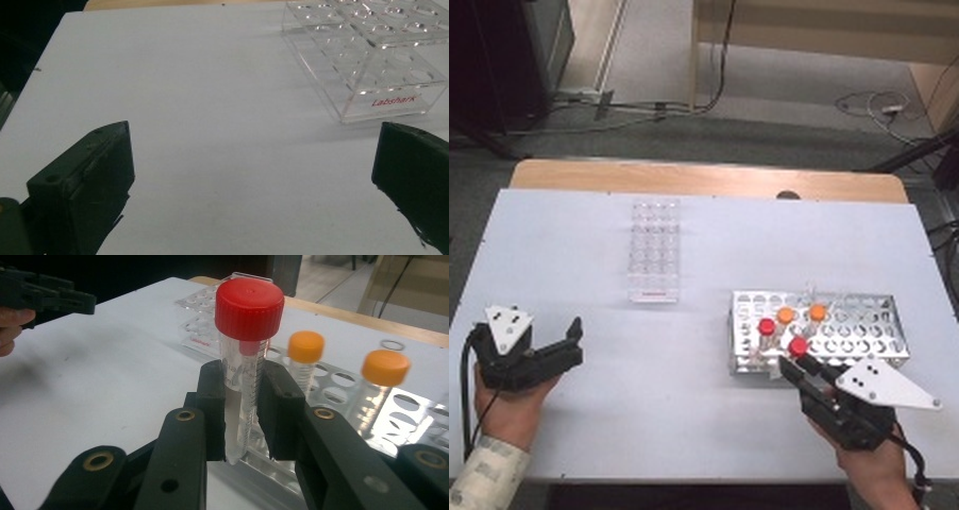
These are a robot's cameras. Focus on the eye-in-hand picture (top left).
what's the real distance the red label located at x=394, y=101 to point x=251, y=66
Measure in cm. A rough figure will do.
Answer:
13 cm
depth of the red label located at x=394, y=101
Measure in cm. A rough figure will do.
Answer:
21 cm
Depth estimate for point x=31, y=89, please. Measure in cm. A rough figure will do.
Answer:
24 cm
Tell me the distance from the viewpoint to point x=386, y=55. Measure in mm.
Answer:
177 mm
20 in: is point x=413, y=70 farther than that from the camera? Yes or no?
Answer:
no
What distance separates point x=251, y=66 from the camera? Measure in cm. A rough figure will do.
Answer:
27 cm
